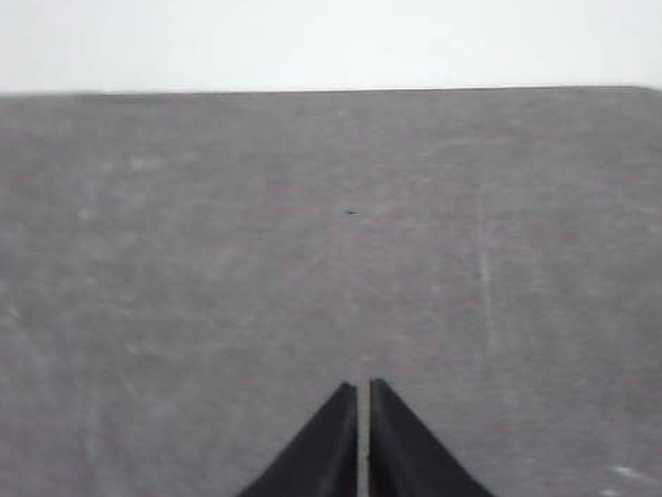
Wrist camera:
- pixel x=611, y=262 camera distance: 0.390 meters
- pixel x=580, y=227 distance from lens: 0.427 meters
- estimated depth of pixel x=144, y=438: 0.273 meters
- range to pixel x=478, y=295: 0.360 meters
